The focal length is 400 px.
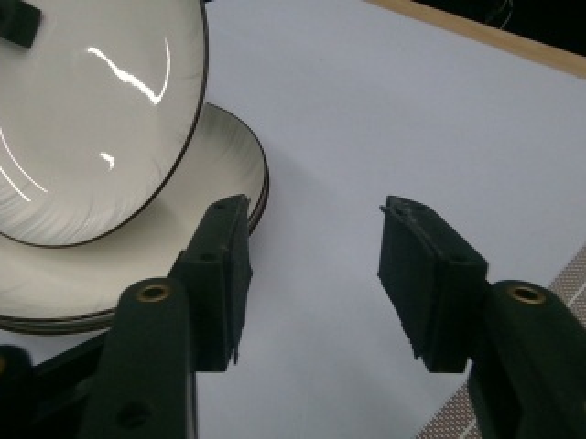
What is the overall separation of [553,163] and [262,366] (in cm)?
24.8

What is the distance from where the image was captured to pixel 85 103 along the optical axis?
0.22m

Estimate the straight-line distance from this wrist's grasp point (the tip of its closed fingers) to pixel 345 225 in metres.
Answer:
0.14

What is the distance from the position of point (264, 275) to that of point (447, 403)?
0.11m

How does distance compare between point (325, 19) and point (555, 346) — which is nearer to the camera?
point (555, 346)

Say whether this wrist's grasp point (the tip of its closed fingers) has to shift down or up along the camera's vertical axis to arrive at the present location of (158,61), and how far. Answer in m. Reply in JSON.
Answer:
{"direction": "up", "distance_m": 0.089}

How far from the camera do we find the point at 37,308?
19.0 cm

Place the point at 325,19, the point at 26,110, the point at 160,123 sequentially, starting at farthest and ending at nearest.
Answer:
the point at 325,19 → the point at 26,110 → the point at 160,123

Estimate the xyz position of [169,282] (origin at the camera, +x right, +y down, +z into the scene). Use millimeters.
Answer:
(-23, 12, 73)

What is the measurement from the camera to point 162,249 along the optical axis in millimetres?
225

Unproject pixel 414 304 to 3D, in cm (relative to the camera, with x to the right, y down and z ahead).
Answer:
(2.5, 1.7, 8.2)

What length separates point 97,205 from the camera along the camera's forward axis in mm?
210

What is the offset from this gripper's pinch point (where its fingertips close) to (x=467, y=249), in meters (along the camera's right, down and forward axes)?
(0.027, -0.001, -0.036)

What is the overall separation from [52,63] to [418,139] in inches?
9.83

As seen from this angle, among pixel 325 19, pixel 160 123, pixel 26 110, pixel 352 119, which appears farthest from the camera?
pixel 325 19

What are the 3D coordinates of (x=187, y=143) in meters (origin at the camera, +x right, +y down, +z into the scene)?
(-0.051, -0.037, 0.191)

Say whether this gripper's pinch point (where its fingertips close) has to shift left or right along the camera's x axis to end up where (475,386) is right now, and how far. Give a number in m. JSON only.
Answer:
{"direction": "right", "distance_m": 0.026}

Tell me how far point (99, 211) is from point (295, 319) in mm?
118

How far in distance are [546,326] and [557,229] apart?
0.715ft

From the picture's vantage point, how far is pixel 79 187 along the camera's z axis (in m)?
0.22

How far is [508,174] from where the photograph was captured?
277 mm

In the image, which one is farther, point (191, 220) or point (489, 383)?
point (191, 220)

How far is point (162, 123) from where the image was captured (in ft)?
0.66

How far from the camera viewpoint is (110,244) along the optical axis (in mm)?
229

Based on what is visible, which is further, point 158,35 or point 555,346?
point 158,35

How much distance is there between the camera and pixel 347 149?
298 millimetres
